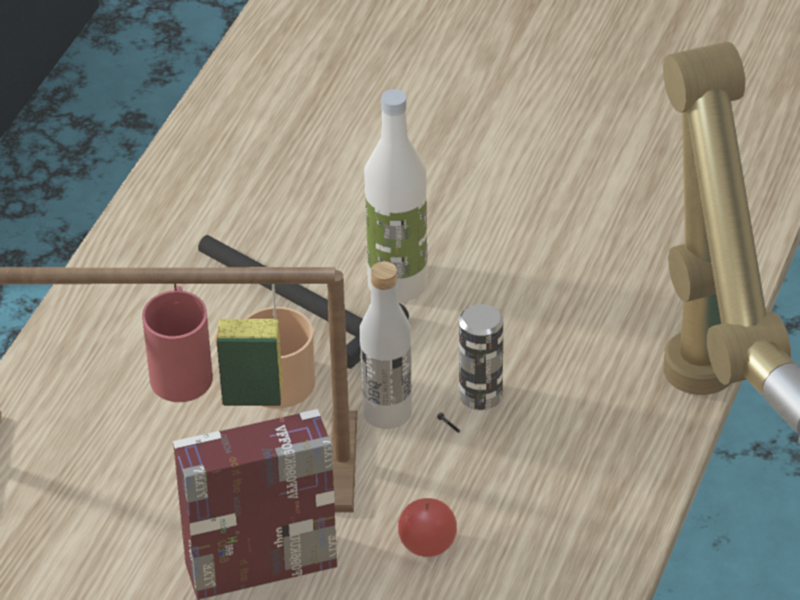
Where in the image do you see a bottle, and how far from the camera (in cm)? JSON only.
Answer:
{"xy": [397, 202], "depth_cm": 344.3}

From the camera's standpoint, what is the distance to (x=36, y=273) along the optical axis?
123.73 inches

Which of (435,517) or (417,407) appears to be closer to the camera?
(435,517)

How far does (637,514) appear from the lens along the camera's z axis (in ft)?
10.774

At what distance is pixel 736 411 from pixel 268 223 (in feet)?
3.122

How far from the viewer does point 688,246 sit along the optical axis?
330.9 cm

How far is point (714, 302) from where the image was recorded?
10.969 ft

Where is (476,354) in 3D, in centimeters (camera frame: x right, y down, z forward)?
(9.1, 6.5, 334.4)

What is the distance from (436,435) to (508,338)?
191 millimetres

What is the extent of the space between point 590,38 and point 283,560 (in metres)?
1.080

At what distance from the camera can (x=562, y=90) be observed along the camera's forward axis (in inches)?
152.14

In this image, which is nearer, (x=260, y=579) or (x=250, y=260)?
(x=260, y=579)

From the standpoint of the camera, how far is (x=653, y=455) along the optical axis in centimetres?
335.3

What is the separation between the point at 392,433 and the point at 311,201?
17.38 inches

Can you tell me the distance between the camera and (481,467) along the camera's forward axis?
3.343 metres

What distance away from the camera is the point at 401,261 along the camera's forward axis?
3.509 metres

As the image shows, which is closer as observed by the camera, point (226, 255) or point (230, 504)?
point (230, 504)

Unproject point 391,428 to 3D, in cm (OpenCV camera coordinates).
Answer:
(-1.0, 15.5, 339.2)
